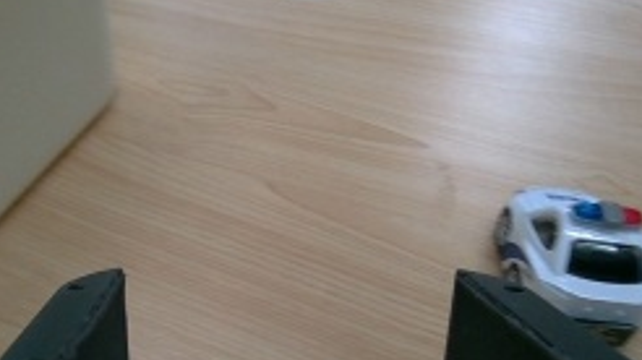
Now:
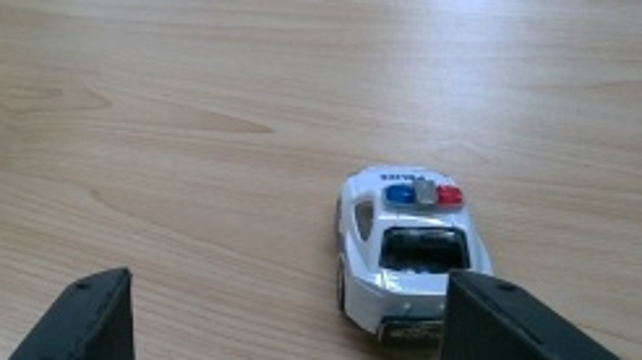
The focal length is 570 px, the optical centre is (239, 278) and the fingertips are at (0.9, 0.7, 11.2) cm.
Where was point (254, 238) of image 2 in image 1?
[420, 240]
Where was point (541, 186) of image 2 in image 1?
out of view
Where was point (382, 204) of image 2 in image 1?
[569, 219]
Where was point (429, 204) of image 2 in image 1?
[615, 223]
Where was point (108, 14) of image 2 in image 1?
[262, 25]
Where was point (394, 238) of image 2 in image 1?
[579, 250]
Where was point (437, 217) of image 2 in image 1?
[618, 235]
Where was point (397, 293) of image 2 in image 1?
[582, 297]
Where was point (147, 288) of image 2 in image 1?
[328, 274]
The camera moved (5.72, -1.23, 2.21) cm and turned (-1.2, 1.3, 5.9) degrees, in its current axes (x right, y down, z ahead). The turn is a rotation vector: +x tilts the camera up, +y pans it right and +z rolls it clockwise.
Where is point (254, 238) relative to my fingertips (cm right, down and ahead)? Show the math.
Same point in image 1: (420, 240)
Lens distortion: small
Without the rotation = (420, 240) rotated by (1.2, -1.3, -5.9) degrees = (401, 211)
Disparity in x = 401 - 254 = 147 px
Pixels from centre = 401 - 239 = 162 px
Depth = (focal length * move right - pixels from centre * move ahead) / disparity = (570 * 5.72 - 162 * 2.21) / 147 = (3260.4 - 358.02) / 147 = 2902.38 / 147 = 19.7 cm
Right of the camera = (x - centre x) * depth / focal length = (254 - 239) * 19.7 / 570 = 0.5 cm
Down from the camera = (y - centre y) * depth / focal length = (238 - 278) * 19.7 / 570 = -1.4 cm
Offset = (right, down, depth) - fingertips = (0.5, -1.4, 19.7) - (0.9, 0.7, 11.2) = (-0.4, -2.1, 8.5) cm
Between the fingers? no
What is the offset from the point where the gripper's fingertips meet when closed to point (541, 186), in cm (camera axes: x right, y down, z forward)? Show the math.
Same point in image 1: out of view, so can't triangulate
Depth: about 20.5 cm
Right of the camera = (x - centre x) * depth / focal length = (541 - 239) * 20.5 / 570 = 10.9 cm
Down from the camera = (y - centre y) * depth / focal length = (186 - 278) * 20.5 / 570 = -3.3 cm
Offset = (right, down, depth) - fingertips = (10.9, -3.3, 20.5) - (0.9, 0.7, 11.2) = (10.0, -4.0, 9.3) cm
Between the fingers? no
